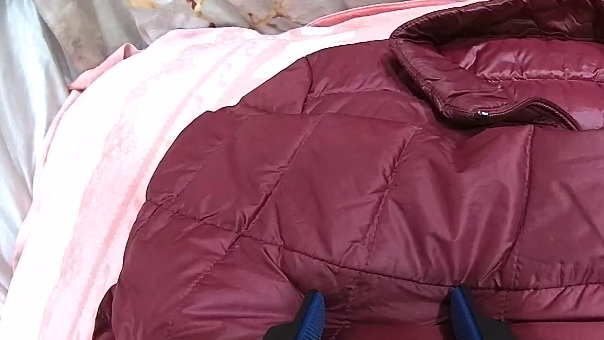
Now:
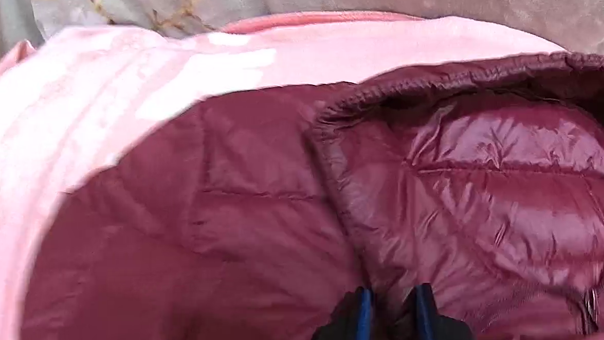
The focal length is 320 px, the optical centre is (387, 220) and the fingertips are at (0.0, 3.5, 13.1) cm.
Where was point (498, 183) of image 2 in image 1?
[523, 85]
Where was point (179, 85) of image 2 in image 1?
[283, 58]
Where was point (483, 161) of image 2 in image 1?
[509, 74]
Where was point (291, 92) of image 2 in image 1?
[371, 44]
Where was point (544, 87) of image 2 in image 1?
[548, 24]
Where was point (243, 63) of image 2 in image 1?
[332, 40]
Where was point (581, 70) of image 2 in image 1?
out of view
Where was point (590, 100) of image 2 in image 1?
[590, 30]
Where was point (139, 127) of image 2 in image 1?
[255, 83]
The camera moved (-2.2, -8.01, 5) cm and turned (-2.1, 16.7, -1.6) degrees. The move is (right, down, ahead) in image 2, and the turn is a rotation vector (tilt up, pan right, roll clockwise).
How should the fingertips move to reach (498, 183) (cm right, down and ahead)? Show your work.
Same point in image 1: (523, 85)
Lens distortion: too large to triangulate
Depth ≈ 15.7 cm
Right of the camera ≈ 5.7 cm
Down from the camera ≈ -1.9 cm
Offset = (right, down, depth) - fingertips = (5.7, -1.9, 15.7) - (0.0, 3.5, 13.1) = (5.7, -5.4, 2.6) cm
Would closing now pinch that exact spot? no
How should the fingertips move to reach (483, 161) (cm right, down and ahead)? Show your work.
Same point in image 1: (509, 74)
Lens distortion: too large to triangulate
Depth ≈ 16.5 cm
Right of the camera ≈ 5.2 cm
Down from the camera ≈ -3.2 cm
Offset = (right, down, depth) - fingertips = (5.2, -3.2, 16.5) - (0.0, 3.5, 13.1) = (5.2, -6.7, 3.4) cm
Would closing now pinch that exact spot? no
